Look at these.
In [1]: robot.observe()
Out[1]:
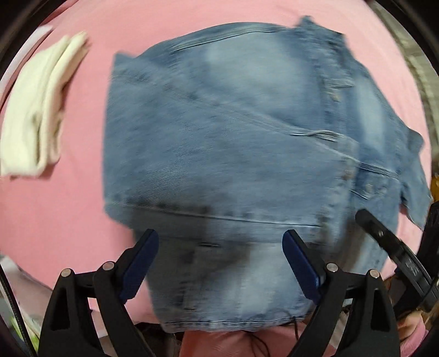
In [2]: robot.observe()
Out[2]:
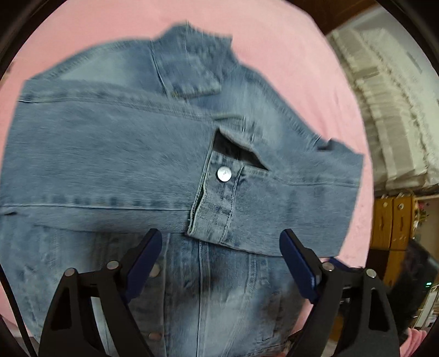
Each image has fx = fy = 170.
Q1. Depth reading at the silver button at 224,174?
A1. It's roughly 20.6 centimetres from the lens.

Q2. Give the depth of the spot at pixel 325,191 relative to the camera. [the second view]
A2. 23.1 centimetres.

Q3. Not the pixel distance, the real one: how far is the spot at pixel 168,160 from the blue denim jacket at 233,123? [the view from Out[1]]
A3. Looks like 8.5 centimetres.

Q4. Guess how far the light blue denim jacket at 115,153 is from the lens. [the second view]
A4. Somewhere near 15.8 centimetres.

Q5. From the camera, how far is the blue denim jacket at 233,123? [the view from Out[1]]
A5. About 18.4 centimetres from the camera.

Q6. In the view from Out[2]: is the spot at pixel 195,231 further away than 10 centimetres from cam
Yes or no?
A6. Yes

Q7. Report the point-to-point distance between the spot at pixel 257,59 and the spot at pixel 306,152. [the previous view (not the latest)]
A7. They're about 14.6 centimetres apart.

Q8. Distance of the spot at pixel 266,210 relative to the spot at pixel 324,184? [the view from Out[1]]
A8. It comes to 9.4 centimetres.

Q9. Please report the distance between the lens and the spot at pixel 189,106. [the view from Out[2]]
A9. The spot at pixel 189,106 sits about 20.4 centimetres away.

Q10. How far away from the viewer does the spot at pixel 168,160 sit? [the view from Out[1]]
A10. Estimated at 18.0 centimetres.

